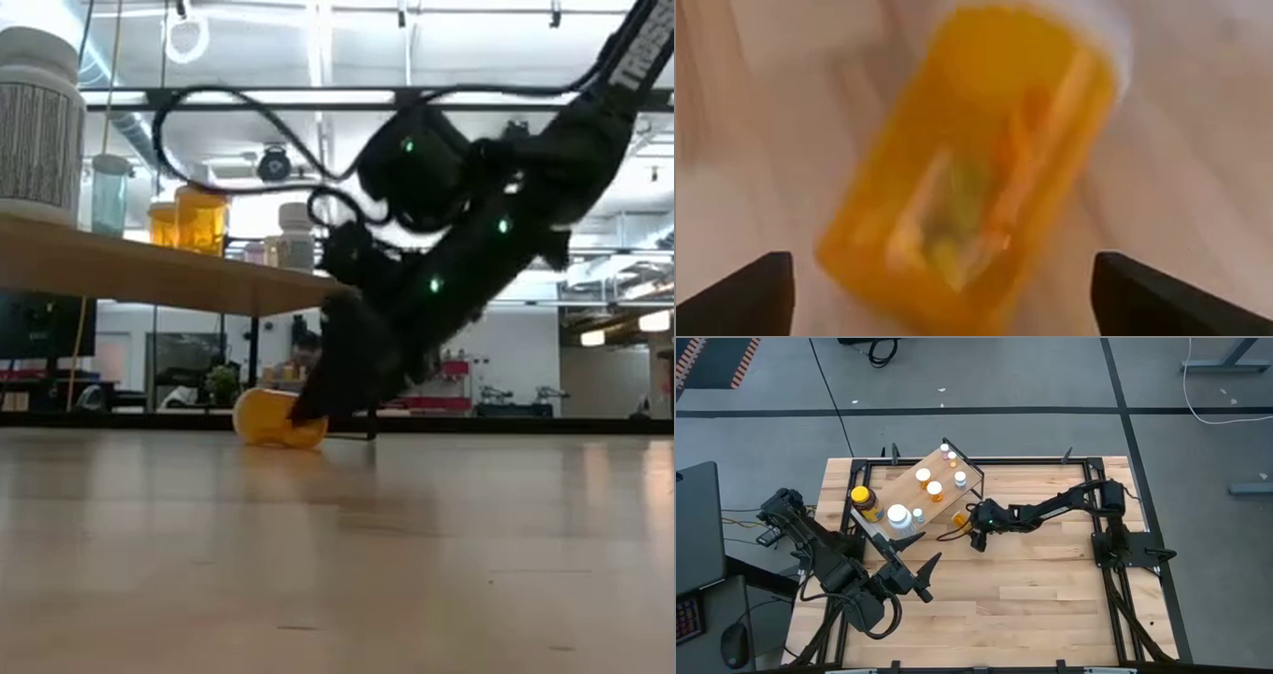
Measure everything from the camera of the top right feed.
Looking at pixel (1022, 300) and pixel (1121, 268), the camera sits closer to pixel (1121, 268).
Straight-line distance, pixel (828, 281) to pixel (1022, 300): 45 mm.
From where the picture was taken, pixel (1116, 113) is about 167 mm away.
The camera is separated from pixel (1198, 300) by 88 mm.
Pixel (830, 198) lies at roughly 144 mm from the camera.
